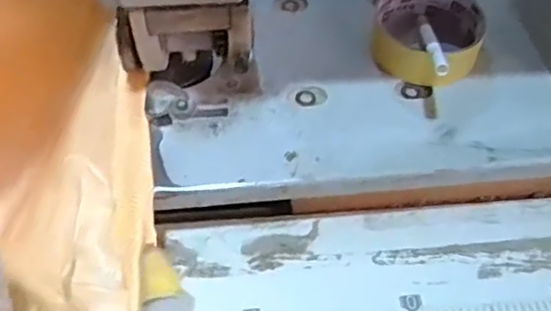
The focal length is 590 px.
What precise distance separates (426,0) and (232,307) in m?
0.27

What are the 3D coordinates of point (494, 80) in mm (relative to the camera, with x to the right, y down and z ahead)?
(156, -53, 414)

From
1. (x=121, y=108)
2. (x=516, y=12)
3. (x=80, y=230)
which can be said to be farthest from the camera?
(x=516, y=12)

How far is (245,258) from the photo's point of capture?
39.0 centimetres

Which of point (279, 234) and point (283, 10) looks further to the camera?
point (283, 10)

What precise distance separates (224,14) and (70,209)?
0.14m

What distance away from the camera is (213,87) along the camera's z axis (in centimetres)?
40.8

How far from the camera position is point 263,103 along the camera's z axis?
402mm

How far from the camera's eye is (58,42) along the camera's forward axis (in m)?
0.41

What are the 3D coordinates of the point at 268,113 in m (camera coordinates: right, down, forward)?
(-0.005, -0.028, 0.397)

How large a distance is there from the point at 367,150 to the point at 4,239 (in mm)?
220

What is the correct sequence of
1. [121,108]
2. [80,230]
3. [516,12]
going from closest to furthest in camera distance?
[80,230]
[121,108]
[516,12]

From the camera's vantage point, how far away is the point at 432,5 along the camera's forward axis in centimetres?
44.7

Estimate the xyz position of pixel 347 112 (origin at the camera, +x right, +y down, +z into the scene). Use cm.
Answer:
(4.9, -2.9, 39.8)

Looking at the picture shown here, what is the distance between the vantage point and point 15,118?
39.7 cm

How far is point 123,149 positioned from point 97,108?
0.128 feet

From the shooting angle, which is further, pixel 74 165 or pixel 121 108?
pixel 121 108

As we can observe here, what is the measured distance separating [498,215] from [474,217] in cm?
1.8

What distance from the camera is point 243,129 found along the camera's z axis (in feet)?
1.27

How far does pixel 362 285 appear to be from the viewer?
0.38 metres

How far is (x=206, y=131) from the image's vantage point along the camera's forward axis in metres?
0.39

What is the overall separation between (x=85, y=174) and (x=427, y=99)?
229 mm
